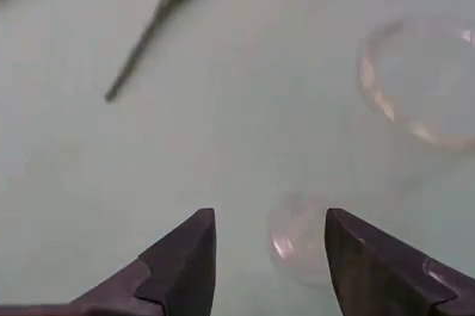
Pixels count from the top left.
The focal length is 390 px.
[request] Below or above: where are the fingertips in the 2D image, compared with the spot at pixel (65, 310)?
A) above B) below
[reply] A
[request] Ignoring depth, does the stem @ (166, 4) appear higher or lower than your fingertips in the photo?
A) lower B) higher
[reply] B
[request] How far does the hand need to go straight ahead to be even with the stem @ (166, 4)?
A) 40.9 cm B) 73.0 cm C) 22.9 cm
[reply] C
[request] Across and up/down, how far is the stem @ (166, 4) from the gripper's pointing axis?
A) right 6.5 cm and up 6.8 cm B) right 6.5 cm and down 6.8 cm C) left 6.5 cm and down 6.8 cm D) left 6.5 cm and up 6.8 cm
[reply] D
